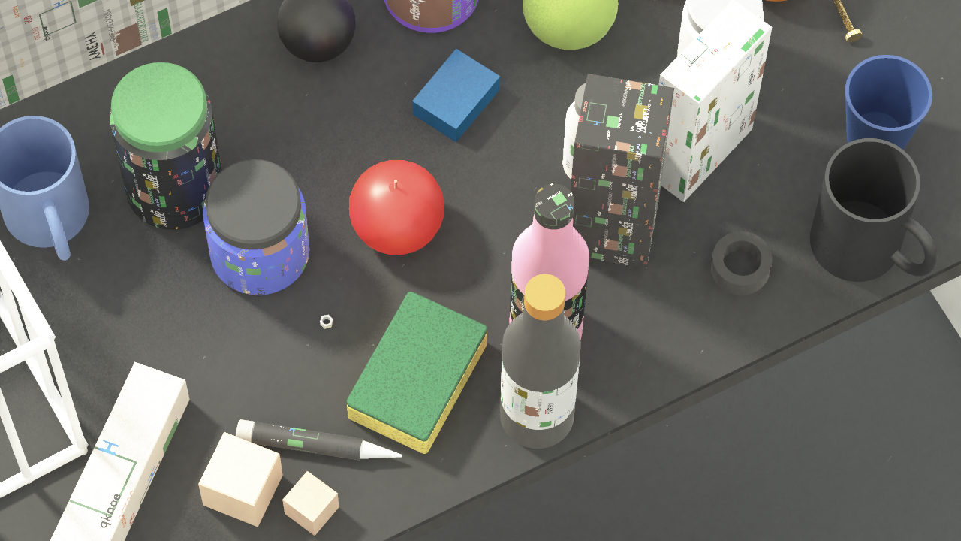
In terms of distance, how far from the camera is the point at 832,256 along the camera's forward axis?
2.348 m

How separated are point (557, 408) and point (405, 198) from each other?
22.2cm

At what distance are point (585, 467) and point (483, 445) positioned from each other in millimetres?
919

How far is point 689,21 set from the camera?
2380 mm

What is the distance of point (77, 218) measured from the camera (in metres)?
2.367

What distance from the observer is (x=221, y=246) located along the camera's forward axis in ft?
7.530

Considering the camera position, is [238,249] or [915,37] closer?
[238,249]

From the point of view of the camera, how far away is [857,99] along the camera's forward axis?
240.8 centimetres

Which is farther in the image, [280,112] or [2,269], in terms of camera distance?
[280,112]

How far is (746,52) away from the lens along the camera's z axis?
2268mm

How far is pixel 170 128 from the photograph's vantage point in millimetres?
2259

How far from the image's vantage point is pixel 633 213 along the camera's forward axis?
7.512 ft

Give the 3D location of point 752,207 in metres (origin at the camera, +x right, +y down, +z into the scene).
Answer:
(0.228, -0.052, 2.400)

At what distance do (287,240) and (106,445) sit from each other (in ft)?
0.714

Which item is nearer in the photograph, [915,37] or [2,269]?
[2,269]

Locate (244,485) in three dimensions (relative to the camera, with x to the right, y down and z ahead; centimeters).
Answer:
(-18.4, 16.7, 223.8)

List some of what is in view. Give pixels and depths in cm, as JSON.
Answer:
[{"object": "jar", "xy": [256, 227], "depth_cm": 228.1}, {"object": "ball", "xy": [316, 28], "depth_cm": 240.3}]

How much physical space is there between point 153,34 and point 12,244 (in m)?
0.561
